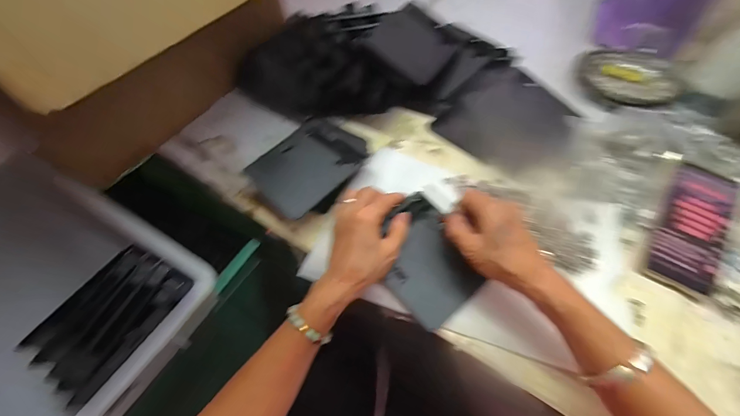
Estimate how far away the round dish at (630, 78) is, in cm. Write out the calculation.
Edge pixels: (576, 70), (683, 86)
Actual size across the line of sight ≈ 17.6 cm
Apparent size = √((683 - 576)² + (86 - 70)²) = 108 px
Focal length ≈ 330 px
Distance from the camera = focal length × actual size / apparent size = 330 × 17.6 / 108 = 53.8 cm
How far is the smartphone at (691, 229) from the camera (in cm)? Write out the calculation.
Edge pixels: (713, 172), (674, 287)
Actual size across the line of sight ≈ 14.3 cm
Apparent size = √((713 - 674)² + (287 - 172)²) = 121 px
Distance from the camera = focal length × actual size / apparent size = 330 × 14.3 / 121 = 39.0 cm
